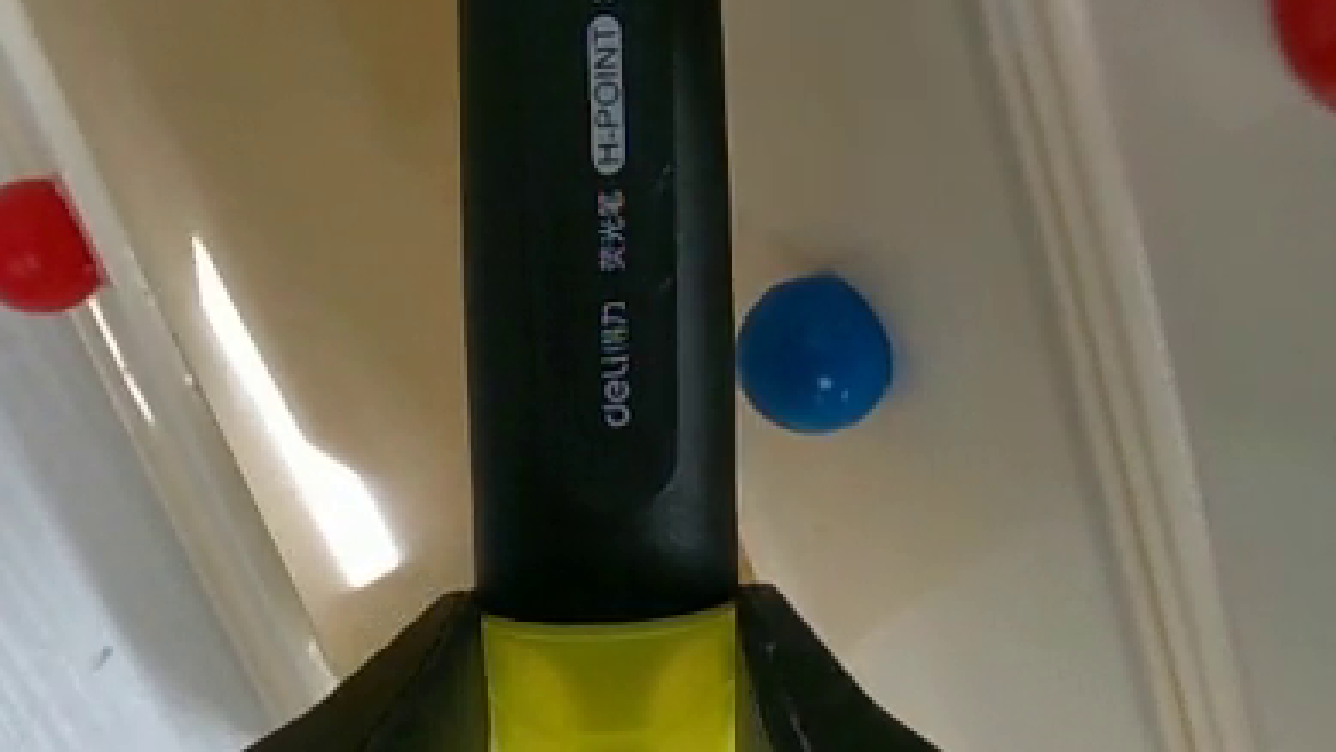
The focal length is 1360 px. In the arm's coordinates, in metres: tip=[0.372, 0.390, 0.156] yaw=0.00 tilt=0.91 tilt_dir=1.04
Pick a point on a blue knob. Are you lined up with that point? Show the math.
Blue knob: at (815, 348)
Going straight down, the gripper lands at: (611, 614)
Offset right in the picture ≈ 0.028 m
Offset up in the picture ≈ 0.028 m
Picture right, in the arm's axes = (cos(yaw), sin(yaw)) = (cos(0.00), sin(0.00)) = (1.000, 0.000)
Picture up, in the arm's axes = (-sin(yaw), cos(yaw)) = (0.000, 1.000)
Move = offset right * picture right + offset up * picture up = 0.028 * (1.000, 0.000) + 0.028 * (0.000, 1.000) = (0.028, 0.028) m
Goal = tip + move = (0.372, 0.390) + (0.028, 0.028) = (0.400, 0.418) m
Distance to move = sqrt(0.028^2 + 0.028^2) = 0.040 m
Lined up (within 0.02 m)? 0.040 >= 0.02, so no
